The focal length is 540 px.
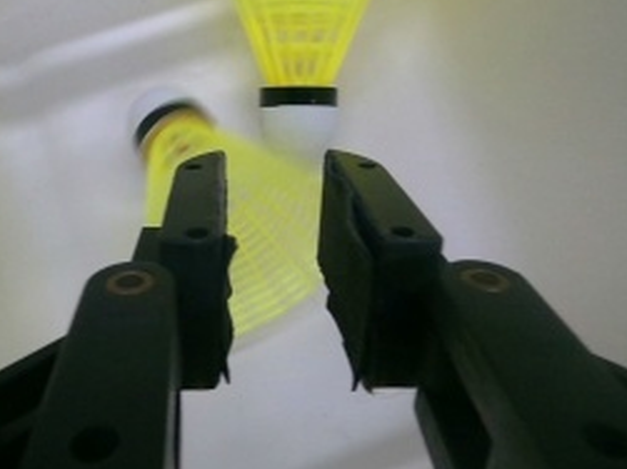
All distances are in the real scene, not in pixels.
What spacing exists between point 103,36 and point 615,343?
231mm

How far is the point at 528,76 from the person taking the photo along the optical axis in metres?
0.231

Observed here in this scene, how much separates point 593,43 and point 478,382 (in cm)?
21.7

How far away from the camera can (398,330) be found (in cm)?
8.6

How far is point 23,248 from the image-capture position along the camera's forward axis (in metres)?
0.179

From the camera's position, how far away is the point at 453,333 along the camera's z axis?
75mm

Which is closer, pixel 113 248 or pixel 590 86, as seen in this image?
pixel 113 248

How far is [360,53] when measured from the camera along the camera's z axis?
0.703 feet

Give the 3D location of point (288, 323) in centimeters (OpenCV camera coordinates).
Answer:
(-1.0, 3.2, 19.9)

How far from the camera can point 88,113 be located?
18.6 cm

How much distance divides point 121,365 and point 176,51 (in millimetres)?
159

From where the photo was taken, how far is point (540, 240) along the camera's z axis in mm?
229

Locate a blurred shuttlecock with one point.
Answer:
(271, 245)

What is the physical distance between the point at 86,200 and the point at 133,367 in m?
0.141

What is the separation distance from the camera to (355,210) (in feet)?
0.309

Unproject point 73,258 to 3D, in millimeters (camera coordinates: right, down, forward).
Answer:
(-85, 9, 183)

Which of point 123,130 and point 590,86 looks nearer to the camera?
point 123,130

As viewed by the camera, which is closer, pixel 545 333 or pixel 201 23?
pixel 545 333
